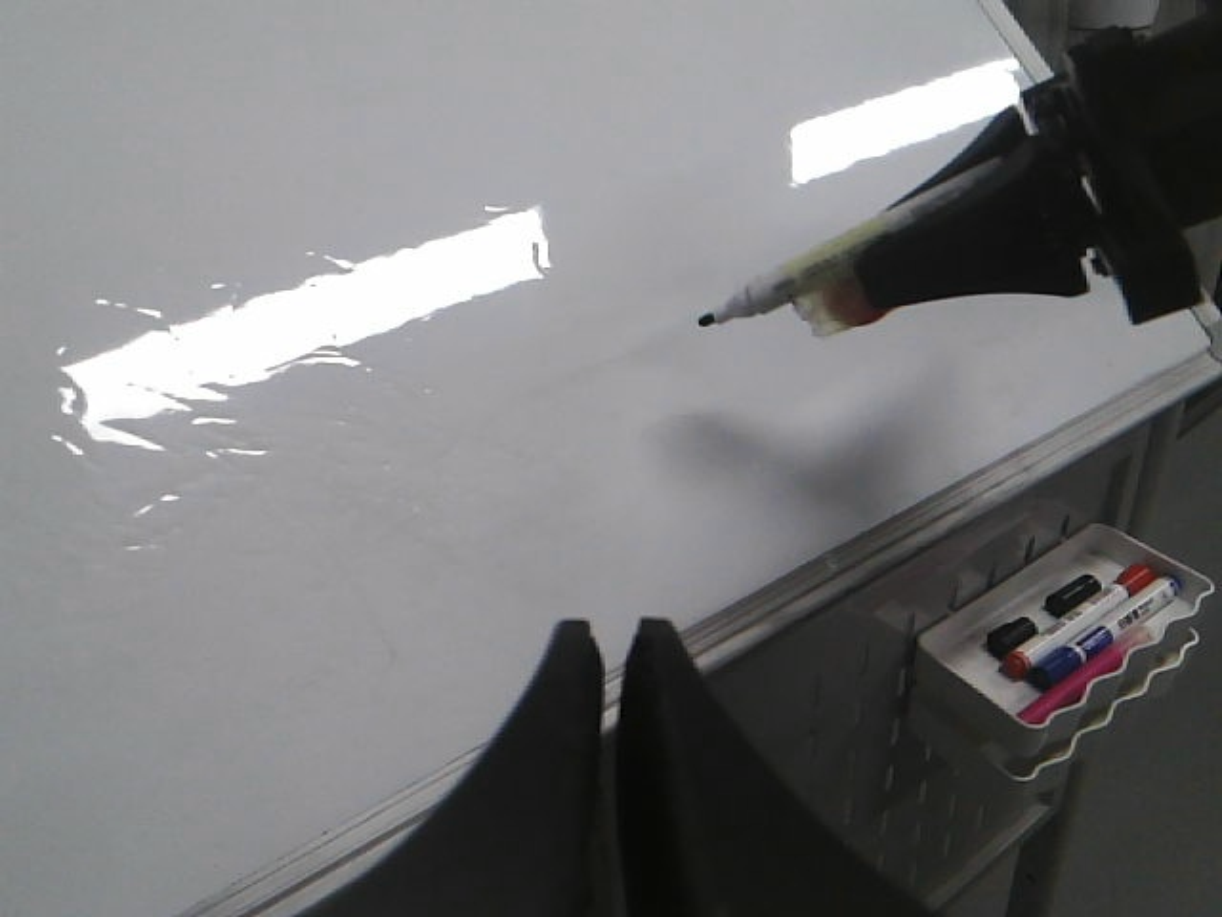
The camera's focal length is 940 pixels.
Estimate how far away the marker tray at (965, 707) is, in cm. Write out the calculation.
Real size ~ 10.7 cm
Edge pixels: (1012, 577), (1107, 725)
Apparent size = sqrt((1107 - 1012)**2 + (725 - 577)**2) = 176 px
Distance = focal length * real size / apparent size = 940 * 10.7 / 176 = 57.1 cm
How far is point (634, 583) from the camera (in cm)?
38.0
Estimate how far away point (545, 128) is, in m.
0.45
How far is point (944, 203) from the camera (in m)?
0.32
